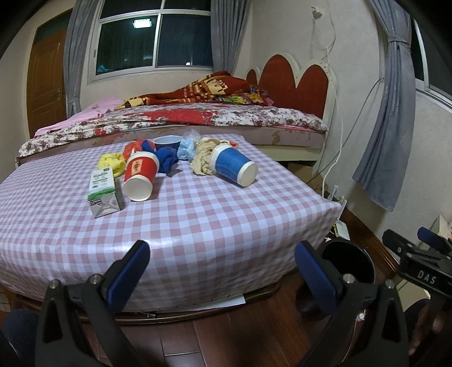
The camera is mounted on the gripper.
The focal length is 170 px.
Input: What's the minimum gripper opening that fits around the blue paper cup at (228, 162) (inches)? Leave out the unit.
Output: 2.2
Input: How long is the blue paper cup at (228, 162), measured along its longest visible side (inches)? Leave out the unit.
Output: 4.0
Input: Which is the more distant of the box at (102, 199) and the red paper cup at (141, 168)?
Output: red paper cup
Input: Say the depth of the blue paper cup at (228, 162). I need it in inches. Leave out the unit.
Output: 12.9
